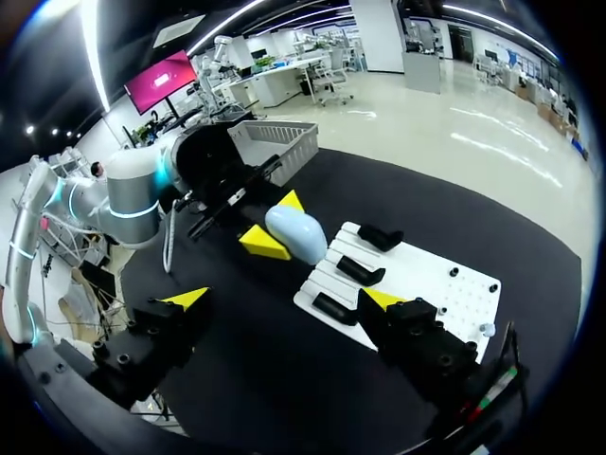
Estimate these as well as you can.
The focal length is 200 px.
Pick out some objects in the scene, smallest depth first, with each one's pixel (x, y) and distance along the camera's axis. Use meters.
- black plastic handle: [323, 301], 0.231 m
- black plastic handle: [353, 269], 0.248 m
- black plastic handle: [383, 241], 0.257 m
- gray plastic basket: [256, 141], 0.656 m
- pink screen monitor: [149, 88], 0.996 m
- office chair: [330, 82], 2.431 m
- white desk: [273, 87], 2.952 m
- white desk: [238, 91], 3.228 m

